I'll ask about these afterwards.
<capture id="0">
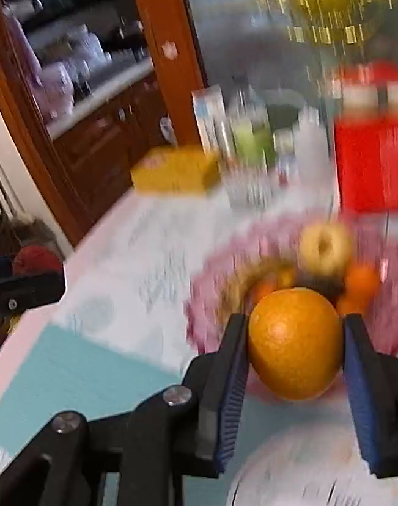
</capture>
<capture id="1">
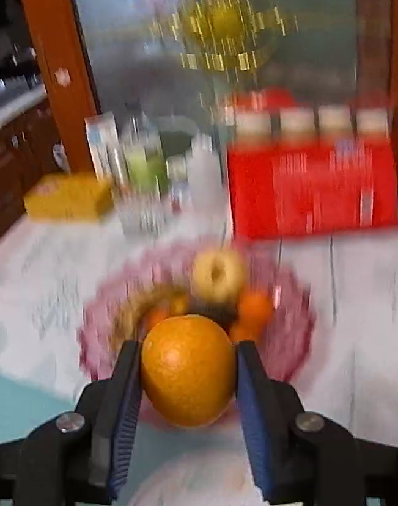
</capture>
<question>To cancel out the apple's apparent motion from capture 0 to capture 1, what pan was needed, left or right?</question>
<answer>left</answer>
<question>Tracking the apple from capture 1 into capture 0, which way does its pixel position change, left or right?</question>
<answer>right</answer>
